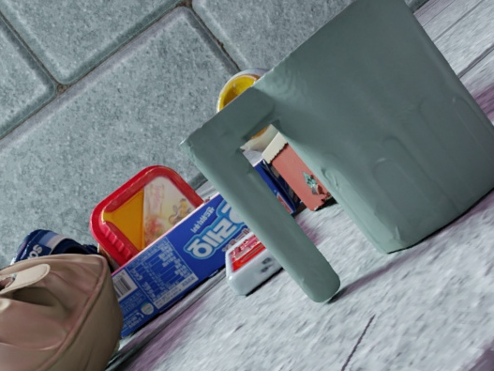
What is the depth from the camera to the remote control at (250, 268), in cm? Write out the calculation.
Edges: (229, 284), (269, 251)
Actual size across the view ≈ 3.8 cm
Size in the image = √((269 − 229)² + (284 − 251)²) = 52 px
Focal length ≈ 860 px
Depth = focal length × actual size ÷ size in the image = 860 × 3.8 ÷ 52 = 62.8 cm
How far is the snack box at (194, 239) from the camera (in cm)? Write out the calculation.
Edges: (121, 307), (283, 182)
Actual size across the view ≈ 18.6 cm
Size in the image = √((283 − 121)² + (307 − 182)²) = 205 px
Depth = focal length × actual size ÷ size in the image = 860 × 18.6 ÷ 205 = 78.0 cm
